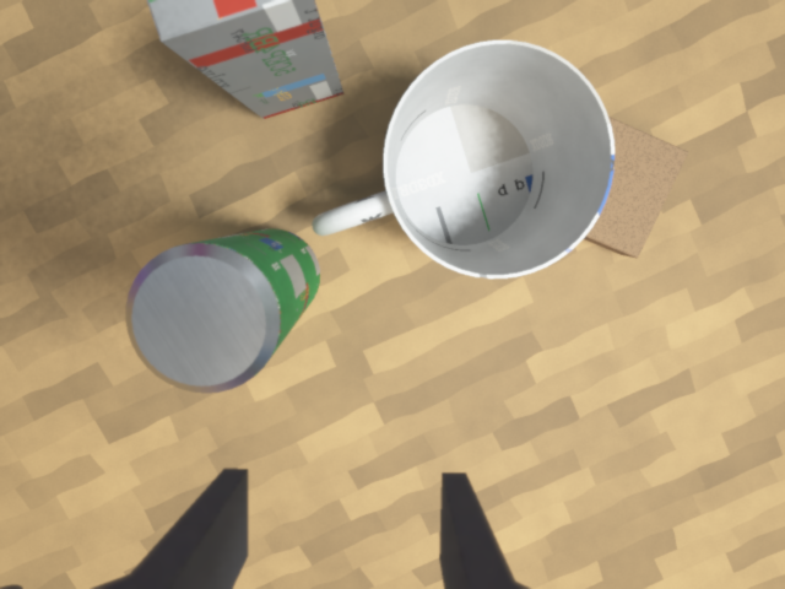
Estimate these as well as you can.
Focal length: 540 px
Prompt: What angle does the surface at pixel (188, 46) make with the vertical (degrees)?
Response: 0

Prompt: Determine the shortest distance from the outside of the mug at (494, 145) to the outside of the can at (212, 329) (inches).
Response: 0.5

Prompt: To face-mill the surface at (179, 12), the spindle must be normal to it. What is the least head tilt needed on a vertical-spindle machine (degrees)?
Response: 0

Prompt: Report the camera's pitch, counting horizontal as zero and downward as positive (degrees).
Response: 81

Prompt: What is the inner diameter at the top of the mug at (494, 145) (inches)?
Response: 3.5

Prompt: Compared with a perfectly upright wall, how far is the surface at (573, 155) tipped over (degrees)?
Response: 3

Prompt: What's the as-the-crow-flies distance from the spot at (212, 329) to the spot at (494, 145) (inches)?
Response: 7.5

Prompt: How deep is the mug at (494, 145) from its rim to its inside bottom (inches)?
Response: 3.5

